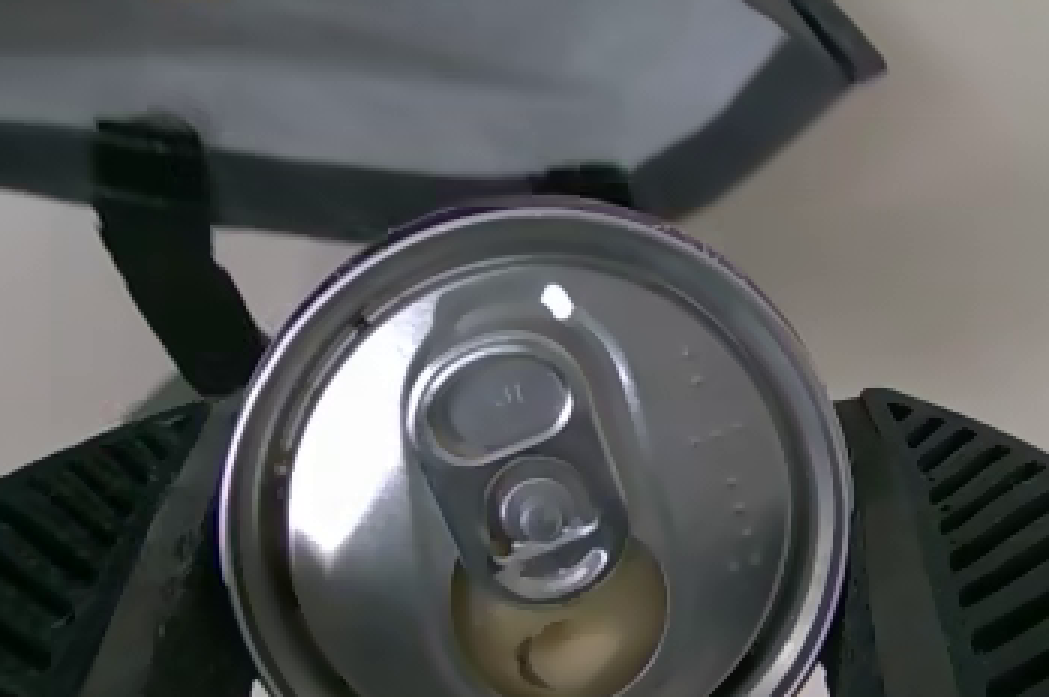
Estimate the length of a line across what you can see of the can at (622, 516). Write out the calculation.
Physical span ≈ 5.3 cm
Opposite edges: (220, 516), (849, 516)
Span in pixels = 849 - 220 = 629 px
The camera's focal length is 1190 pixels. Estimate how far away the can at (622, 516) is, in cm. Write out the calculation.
Distance from the camera = focal length * physical span / span in pixels = 1190 * 5.3 / 629 = 10.0 cm
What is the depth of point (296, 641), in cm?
10.1
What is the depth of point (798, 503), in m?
0.103
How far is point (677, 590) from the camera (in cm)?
10.2
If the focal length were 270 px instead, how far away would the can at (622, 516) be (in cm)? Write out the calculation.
Distance from the camera = focal length * physical span / span in pixels = 270 * 5.3 / 629 = 2.3 cm
